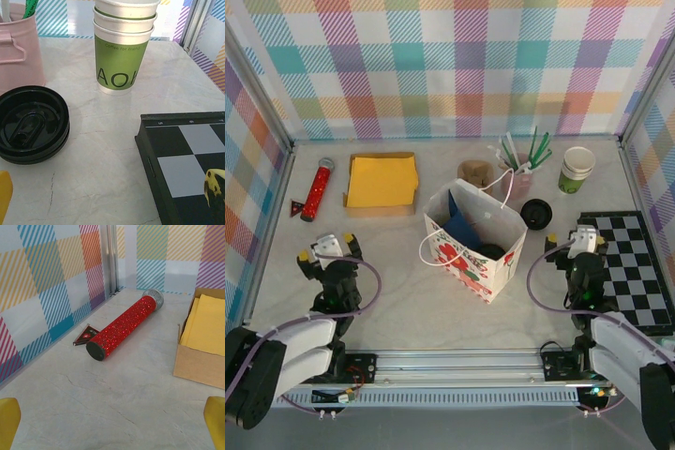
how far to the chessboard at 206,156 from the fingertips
The gap is 146 mm.
